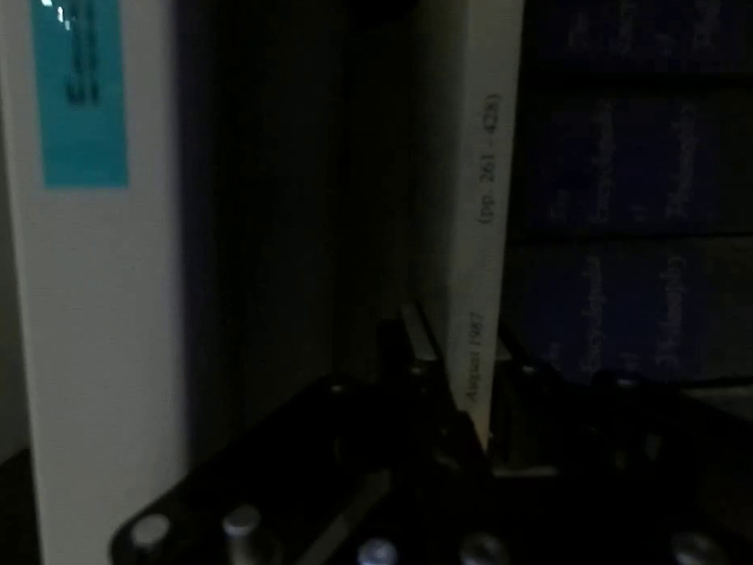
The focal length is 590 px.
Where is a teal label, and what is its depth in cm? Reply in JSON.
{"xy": [83, 143], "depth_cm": 8.4}
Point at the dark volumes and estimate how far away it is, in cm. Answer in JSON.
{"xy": [623, 161], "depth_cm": 18.9}
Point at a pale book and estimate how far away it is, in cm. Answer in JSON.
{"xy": [486, 184], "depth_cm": 11.9}
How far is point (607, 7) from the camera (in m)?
0.179
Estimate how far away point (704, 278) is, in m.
0.198
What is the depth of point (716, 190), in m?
0.197
